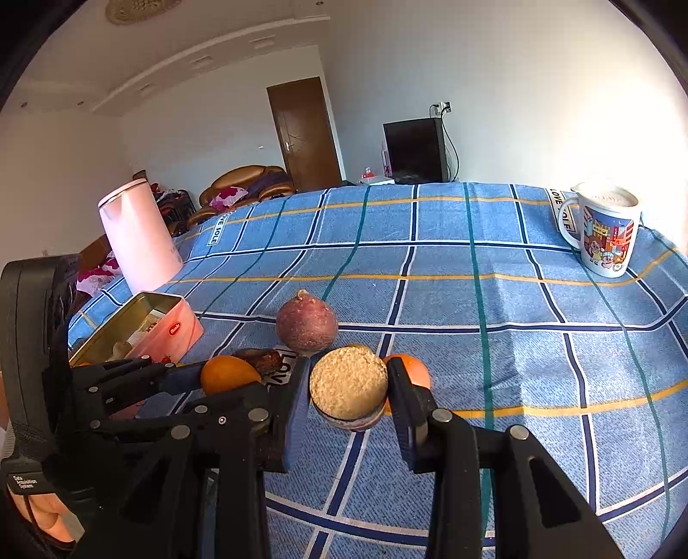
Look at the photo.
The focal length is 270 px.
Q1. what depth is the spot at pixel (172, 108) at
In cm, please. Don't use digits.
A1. two hundred sixty-nine centimetres

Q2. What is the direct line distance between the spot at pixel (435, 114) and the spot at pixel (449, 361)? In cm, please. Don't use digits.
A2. one hundred seventy-five centimetres

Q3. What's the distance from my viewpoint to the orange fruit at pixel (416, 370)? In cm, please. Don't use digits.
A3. fifteen centimetres

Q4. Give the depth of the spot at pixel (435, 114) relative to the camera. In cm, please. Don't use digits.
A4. one hundred thirty-four centimetres

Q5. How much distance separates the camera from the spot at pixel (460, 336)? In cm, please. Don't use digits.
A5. nineteen centimetres

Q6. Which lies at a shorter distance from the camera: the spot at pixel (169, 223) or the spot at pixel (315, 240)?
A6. the spot at pixel (315, 240)

